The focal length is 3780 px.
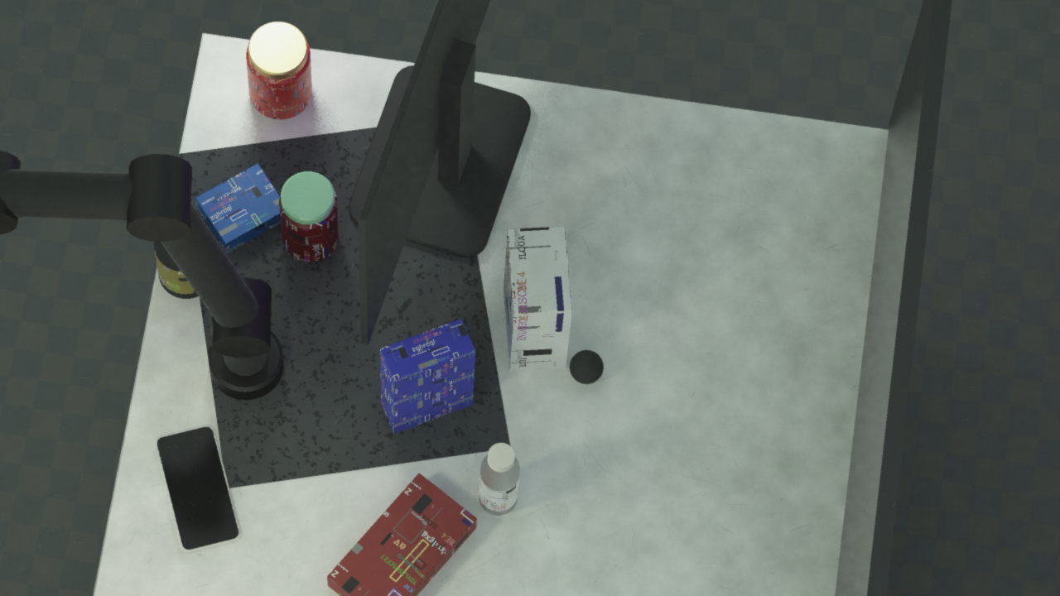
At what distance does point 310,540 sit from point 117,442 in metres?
0.77

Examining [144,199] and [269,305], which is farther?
[269,305]

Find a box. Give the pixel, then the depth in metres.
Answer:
(537, 298), 4.226 metres

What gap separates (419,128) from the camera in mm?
4174

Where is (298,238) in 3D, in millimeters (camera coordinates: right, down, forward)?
(-267, -68, 4361)

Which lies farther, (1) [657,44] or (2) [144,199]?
(1) [657,44]

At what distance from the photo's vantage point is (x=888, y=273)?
13.630 feet

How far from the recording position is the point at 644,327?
4410 millimetres

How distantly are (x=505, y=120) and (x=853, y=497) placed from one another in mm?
647

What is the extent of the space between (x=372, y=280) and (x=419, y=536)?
0.31 m

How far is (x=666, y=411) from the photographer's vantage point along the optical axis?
437.0 centimetres

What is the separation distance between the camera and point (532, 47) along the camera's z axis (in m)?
5.25

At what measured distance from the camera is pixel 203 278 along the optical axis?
4067 millimetres

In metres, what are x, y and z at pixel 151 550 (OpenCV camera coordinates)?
(-0.429, 0.287, 4.286)

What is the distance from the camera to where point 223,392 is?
14.293ft

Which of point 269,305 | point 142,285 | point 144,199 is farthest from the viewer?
point 142,285

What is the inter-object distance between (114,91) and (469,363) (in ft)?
3.75

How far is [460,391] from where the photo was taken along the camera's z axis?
4.31 metres
